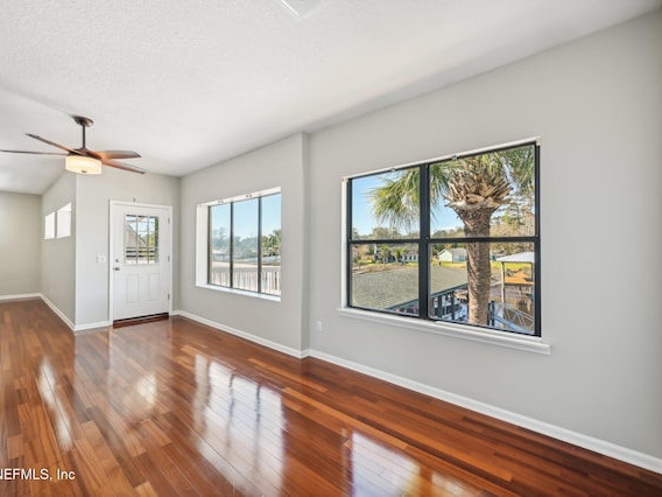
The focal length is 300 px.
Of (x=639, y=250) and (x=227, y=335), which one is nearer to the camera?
(x=639, y=250)

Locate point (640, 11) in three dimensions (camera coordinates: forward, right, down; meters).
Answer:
(1.87, 1.85, -1.42)

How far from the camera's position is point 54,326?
4792 millimetres

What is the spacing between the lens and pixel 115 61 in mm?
2134

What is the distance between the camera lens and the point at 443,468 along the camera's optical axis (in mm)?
1829

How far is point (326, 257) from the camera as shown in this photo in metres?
3.47

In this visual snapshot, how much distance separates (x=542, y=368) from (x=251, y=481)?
2.08 metres

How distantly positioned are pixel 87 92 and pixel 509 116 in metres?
3.53

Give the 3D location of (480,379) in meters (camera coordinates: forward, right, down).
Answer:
(2.45, 1.20, 1.05)

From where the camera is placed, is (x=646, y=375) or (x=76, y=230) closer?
(x=646, y=375)

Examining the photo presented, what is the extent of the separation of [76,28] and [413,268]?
3.09m

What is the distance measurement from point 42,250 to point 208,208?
538 cm

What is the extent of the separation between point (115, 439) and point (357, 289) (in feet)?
7.79

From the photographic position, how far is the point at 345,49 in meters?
2.11

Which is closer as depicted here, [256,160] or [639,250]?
[639,250]

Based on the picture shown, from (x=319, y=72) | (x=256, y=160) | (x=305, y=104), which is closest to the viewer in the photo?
(x=319, y=72)

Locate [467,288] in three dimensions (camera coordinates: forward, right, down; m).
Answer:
(2.62, 1.17, 0.35)

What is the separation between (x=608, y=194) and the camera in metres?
1.99

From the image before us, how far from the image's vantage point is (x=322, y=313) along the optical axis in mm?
3534

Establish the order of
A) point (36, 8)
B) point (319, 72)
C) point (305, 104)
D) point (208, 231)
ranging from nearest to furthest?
point (36, 8)
point (319, 72)
point (305, 104)
point (208, 231)

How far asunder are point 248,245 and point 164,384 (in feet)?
7.82

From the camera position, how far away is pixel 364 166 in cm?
318

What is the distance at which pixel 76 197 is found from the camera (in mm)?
4561
